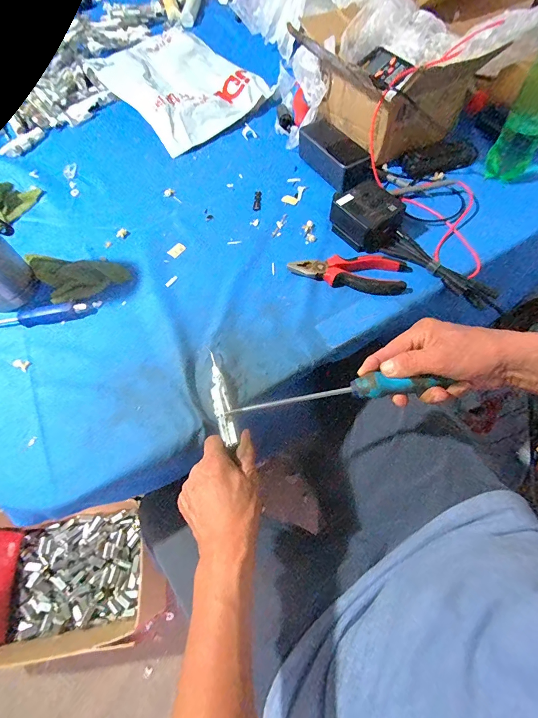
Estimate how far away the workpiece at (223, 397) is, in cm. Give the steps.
Edge pixels: (210, 352), (236, 451)
Actual span across the line of sight ≈ 11.7 cm
Apparent span = √((236 - 210)² + (451 - 352)²) = 102 px
Focal length ≈ 350 px
Depth = focal length × actual span / apparent span = 350 × 11.7 / 102 = 40.1 cm
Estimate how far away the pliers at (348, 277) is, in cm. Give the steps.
Edge pixels: (288, 270), (411, 270)
Actual span across the line of sight ≈ 16.8 cm
Apparent span = 411 - 288 = 123 px
Depth = focal length × actual span / apparent span = 350 × 16.8 / 123 = 47.8 cm
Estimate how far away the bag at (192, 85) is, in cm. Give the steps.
Edge pixels: (90, 67), (272, 94)
Actual span across the line of sight ≈ 37.9 cm
Apparent span = √((272 - 90)² + (94 - 67)²) = 184 px
Depth = focal length × actual span / apparent span = 350 × 37.9 / 184 = 72.1 cm
